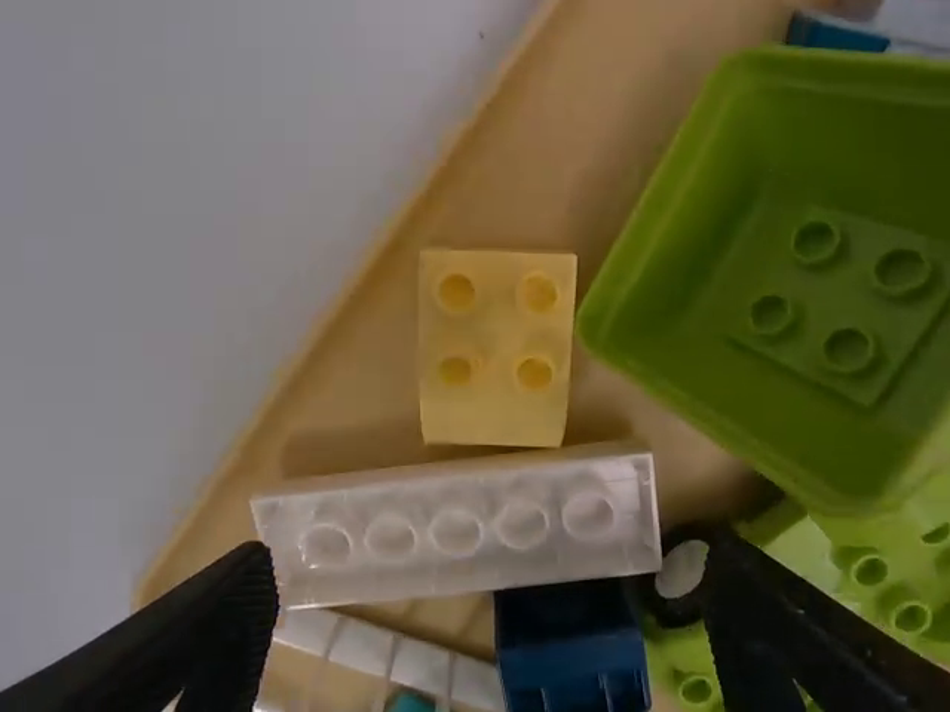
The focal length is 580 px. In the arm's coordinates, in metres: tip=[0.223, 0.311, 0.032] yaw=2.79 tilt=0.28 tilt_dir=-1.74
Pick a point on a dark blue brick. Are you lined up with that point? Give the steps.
Dark blue brick: pixel (572, 653)
Going straight down, the gripper lands at: (500, 475)
Error right in the picture ≈ 0.017 m
Error up in the picture ≈ -0.037 m
Picture right, in the arm's axes = (cos(yaw), sin(yaw)) = (cos(2.79), sin(2.79)) = (-0.939, 0.344)
Picture up, in the arm's axes = (-sin(yaw), cos(yaw)) = (-0.344, -0.939)
Move = error right × picture right + error up × picture up = 0.017 × (-0.939, 0.344) + (-0.037) × (-0.344, -0.939) = (-0.003, 0.041) m
Goal = tip + move = (0.223, 0.311) + (-0.003, 0.041) = (0.220, 0.352) m
Distance to move = √((-0.003)² + 0.041²) = 0.041 m
Lined up (within 0.02 m)? 0.041 ≥ 0.02, so no
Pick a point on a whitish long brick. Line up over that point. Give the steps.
Whitish long brick: pixel (457, 531)
Going straight down, the gripper lands at: (500, 475)
Error right in the picture ≈ -0.011 m
Error up in the picture ≈ -0.015 m
Picture right, in the arm's axes = (cos(yaw), sin(yaw)) = (cos(2.79), sin(2.79)) = (-0.939, 0.344)
Picture up, in the arm's axes = (-sin(yaw), cos(yaw)) = (-0.344, -0.939)
Move = error right × picture right + error up × picture up = -0.011 × (-0.939, 0.344) + (-0.015) × (-0.344, -0.939) = (0.015, 0.010) m
Goal = tip + move = (0.223, 0.311) + (0.015, 0.010) = (0.238, 0.321) m
Distance to move = √(0.015² + 0.010²) = 0.018 m
Already lined up (within 0.02 m)? 0.018 < 0.02, so yes
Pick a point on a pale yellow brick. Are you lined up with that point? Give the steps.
Pale yellow brick: pixel (498, 349)
Going straight down, the gripper lands at: (500, 475)
Error right in the picture ≈ -0.001 m
Error up in the picture ≈ 0.031 m
Picture right, in the arm's axes = (cos(yaw), sin(yaw)) = (cos(2.79), sin(2.79)) = (-0.939, 0.344)
Picture up, in the arm's axes = (-sin(yaw), cos(yaw)) = (-0.344, -0.939)
Move = error right × picture right + error up × picture up = -0.001 × (-0.939, 0.344) + 0.031 × (-0.344, -0.939) = (-0.010, -0.029) m
Goal = tip + move = (0.223, 0.311) + (-0.010, -0.029) = (0.213, 0.282) m
Distance to move = √((-0.010)² + (-0.029)²) = 0.031 m
Lined up (within 0.02 m)? 0.031 ≥ 0.02, so no
